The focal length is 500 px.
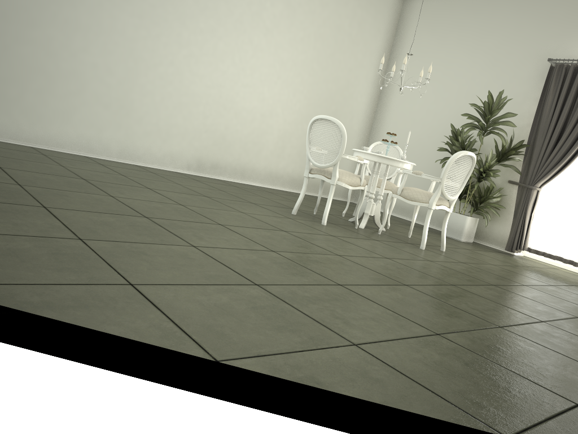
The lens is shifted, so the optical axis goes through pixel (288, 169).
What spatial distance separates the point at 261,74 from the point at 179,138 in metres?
1.56

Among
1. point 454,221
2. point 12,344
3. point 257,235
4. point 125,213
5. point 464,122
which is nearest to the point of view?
point 12,344

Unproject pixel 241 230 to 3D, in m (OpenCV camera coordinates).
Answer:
(-0.34, 0.43, 3.58)

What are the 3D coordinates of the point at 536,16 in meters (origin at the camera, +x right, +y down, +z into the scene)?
(3.52, -2.18, 7.08)

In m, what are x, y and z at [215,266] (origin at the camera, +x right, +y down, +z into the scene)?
(-0.36, 0.47, 2.44)

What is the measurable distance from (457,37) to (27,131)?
633cm

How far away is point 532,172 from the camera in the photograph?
6.54 meters

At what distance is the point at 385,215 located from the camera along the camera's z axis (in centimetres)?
529

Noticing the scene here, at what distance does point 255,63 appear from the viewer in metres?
7.10

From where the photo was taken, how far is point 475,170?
259 inches

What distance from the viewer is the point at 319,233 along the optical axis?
4.32m

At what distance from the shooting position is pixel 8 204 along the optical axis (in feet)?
8.69

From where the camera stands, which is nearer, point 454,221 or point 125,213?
point 125,213

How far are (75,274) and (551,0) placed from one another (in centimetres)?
732

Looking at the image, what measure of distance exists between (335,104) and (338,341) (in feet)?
22.0

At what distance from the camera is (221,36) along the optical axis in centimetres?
667

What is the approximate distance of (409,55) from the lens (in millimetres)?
5614

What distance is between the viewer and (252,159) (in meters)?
7.38

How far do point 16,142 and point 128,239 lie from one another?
11.6ft

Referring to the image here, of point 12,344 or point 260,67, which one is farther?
point 260,67

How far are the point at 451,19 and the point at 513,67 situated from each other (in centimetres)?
145

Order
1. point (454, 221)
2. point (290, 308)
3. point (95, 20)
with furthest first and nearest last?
point (454, 221) → point (95, 20) → point (290, 308)

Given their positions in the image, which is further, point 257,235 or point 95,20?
point 95,20
